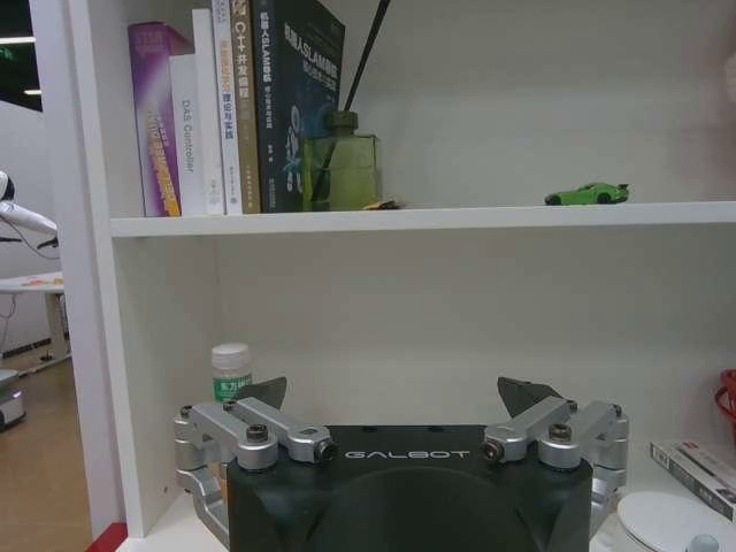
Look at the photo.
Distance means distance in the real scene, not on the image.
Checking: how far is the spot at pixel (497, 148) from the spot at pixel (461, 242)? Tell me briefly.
It comes to 13.7 cm.
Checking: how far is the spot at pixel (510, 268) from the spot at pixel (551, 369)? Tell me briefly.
It comes to 16.2 cm.
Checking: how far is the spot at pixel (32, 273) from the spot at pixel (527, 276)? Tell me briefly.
It comes to 425.3 cm.
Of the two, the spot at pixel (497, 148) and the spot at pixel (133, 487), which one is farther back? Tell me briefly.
It's the spot at pixel (497, 148).
